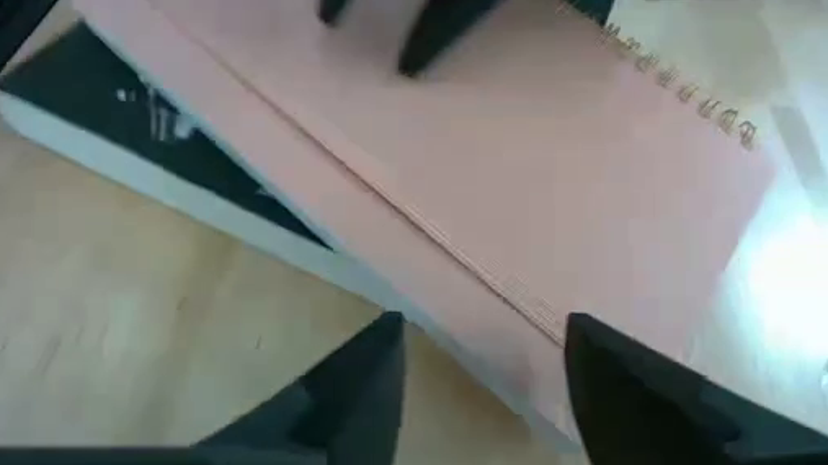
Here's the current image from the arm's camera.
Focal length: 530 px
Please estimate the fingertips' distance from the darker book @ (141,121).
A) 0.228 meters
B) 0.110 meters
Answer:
B
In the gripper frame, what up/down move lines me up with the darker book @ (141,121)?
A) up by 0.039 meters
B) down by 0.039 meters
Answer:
A
